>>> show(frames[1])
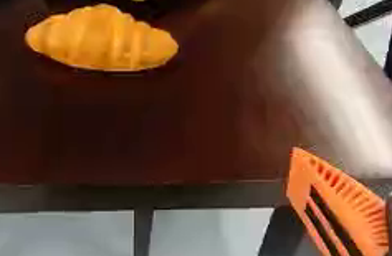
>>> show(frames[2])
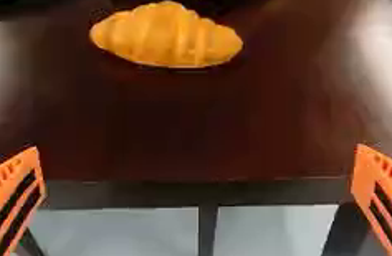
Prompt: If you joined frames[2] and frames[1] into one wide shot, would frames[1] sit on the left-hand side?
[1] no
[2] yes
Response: 1

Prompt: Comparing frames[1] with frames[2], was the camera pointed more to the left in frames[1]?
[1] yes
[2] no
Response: 2

